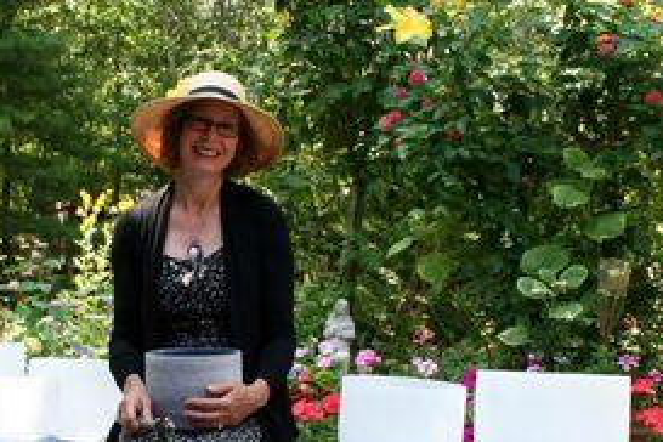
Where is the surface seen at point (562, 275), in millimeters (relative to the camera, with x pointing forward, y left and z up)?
(3338, -600, -146)

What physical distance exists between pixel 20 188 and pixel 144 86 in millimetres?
1689

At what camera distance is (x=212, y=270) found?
7.62 feet

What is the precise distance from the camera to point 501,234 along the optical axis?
354 centimetres

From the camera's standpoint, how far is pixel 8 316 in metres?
5.16

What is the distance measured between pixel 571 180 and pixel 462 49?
48cm

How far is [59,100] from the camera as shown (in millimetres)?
10735

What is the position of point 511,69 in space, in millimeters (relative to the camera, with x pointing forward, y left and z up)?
(3592, -498, 424)

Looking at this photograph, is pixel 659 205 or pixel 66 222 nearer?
pixel 659 205

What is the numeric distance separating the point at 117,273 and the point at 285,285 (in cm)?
33

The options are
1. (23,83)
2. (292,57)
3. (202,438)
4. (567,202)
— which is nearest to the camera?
(202,438)

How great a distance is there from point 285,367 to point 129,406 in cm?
31

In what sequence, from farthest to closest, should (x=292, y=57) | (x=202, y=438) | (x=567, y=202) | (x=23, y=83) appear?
(x=23, y=83)
(x=292, y=57)
(x=567, y=202)
(x=202, y=438)

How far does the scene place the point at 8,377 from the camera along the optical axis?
96.6 inches

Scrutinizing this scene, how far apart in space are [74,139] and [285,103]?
7162 millimetres

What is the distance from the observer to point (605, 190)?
11.5ft

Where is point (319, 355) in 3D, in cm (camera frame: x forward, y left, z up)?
(356, 4, -39)

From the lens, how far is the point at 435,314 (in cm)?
386

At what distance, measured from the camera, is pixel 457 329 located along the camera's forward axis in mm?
3839

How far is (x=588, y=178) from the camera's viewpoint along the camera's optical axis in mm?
3314

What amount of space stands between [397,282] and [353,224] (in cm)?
24

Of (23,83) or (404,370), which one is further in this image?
(23,83)

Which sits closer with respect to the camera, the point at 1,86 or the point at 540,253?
the point at 540,253
